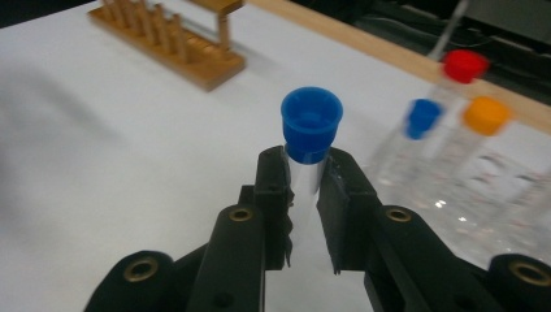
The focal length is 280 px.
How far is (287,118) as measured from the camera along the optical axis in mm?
72

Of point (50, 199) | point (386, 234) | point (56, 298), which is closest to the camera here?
point (386, 234)

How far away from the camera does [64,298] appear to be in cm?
18.6

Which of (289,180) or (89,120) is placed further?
(89,120)

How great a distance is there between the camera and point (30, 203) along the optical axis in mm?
227

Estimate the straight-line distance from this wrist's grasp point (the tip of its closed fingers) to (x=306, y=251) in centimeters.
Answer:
12.5

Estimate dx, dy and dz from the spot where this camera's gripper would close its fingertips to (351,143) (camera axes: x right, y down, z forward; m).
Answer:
(0.069, -0.019, 0.177)

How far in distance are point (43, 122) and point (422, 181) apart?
0.346 metres

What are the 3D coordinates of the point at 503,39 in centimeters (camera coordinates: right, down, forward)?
(137.7, -69.8, 169.1)

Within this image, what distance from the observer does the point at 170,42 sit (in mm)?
336

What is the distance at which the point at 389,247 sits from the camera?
0.197 feet

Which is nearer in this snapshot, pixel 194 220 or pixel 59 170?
pixel 194 220

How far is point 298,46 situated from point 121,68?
23.3 cm

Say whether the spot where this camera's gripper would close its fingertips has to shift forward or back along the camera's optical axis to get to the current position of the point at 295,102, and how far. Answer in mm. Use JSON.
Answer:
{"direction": "back", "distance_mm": 39}

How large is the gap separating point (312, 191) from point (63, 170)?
25.3cm

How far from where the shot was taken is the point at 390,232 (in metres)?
0.063

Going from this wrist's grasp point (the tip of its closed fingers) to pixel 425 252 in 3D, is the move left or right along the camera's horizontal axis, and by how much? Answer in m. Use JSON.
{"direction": "right", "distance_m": 0.021}

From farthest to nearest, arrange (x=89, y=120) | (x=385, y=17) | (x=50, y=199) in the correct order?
1. (x=385, y=17)
2. (x=89, y=120)
3. (x=50, y=199)

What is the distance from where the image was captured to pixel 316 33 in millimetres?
468

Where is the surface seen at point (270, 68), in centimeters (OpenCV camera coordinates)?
(-0.5, -11.2, 36.4)

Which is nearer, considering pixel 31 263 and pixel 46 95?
pixel 31 263

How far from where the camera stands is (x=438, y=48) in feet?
4.851

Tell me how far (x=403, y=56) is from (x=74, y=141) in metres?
0.449

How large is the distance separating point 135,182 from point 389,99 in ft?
0.948

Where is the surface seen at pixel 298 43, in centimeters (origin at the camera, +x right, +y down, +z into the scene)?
(3.3, -16.1, 40.6)

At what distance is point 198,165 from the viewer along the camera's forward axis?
0.855 ft

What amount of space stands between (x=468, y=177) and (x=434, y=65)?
0.310 metres
